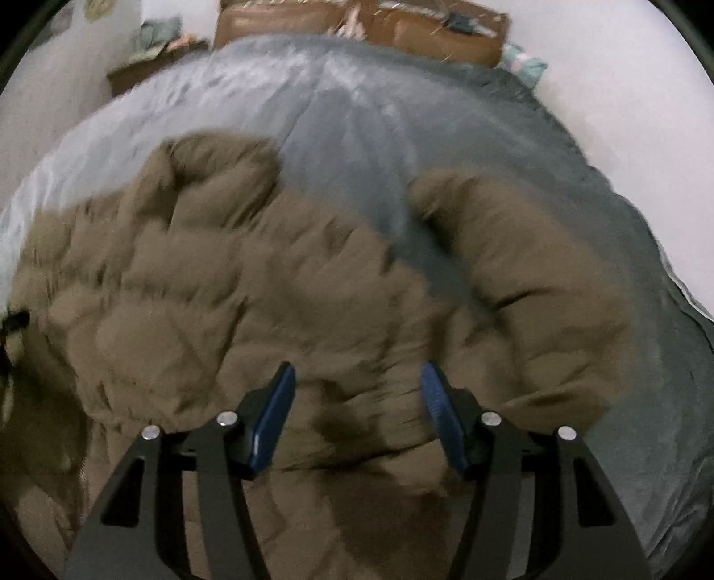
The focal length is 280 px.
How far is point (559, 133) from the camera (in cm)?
74.2

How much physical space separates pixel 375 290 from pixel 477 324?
10.7 cm

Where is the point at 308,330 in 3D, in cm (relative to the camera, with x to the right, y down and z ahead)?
(-2.8, 2.1, 15.4)

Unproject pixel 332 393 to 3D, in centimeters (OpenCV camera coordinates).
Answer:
(-1.4, 5.5, 14.3)

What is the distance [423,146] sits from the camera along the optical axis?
414mm

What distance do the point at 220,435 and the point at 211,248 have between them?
12.6cm

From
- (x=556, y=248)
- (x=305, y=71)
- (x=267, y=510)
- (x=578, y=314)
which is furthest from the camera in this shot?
(x=305, y=71)

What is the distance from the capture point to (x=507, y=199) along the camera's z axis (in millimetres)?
181

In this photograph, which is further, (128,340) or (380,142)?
(380,142)

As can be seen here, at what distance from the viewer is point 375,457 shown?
0.133 m

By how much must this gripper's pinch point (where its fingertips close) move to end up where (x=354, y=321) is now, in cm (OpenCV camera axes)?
(-0.3, -2.0, 3.4)

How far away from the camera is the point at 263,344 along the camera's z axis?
14.4 centimetres

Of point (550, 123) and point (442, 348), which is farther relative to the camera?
point (550, 123)

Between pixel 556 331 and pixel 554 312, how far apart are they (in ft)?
0.039

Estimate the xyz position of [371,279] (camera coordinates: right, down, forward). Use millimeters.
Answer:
(9, -9, 179)

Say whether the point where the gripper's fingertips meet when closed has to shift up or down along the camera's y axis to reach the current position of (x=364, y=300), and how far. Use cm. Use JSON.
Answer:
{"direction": "up", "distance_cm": 3.2}

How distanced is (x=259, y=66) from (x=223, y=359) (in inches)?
40.58

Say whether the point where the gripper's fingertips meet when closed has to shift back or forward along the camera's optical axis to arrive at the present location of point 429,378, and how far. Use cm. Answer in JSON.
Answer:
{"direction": "back", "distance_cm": 2.0}

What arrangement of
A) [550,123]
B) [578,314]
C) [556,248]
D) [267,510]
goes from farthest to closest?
[550,123] > [556,248] > [578,314] > [267,510]

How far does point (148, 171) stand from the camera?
0.695 feet

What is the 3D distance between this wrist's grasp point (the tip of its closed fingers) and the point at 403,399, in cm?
4.3

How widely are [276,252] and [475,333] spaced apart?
0.540ft

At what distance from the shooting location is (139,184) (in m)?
0.194

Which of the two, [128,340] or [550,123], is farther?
[550,123]

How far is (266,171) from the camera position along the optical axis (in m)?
0.253

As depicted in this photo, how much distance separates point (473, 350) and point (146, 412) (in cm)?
22.9

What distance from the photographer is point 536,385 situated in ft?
0.466
